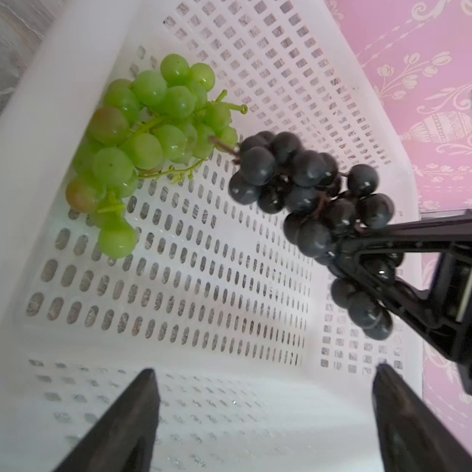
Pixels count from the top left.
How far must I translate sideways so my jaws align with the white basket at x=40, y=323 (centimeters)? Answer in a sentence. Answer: Measured sideways from the fingers, the position of the white basket at x=40, y=323 is 11.5 centimeters left.
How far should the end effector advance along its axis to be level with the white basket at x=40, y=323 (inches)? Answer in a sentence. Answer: Looking down the gripper's axis, the fingertips are behind the white basket at x=40, y=323 by 2.3 inches.
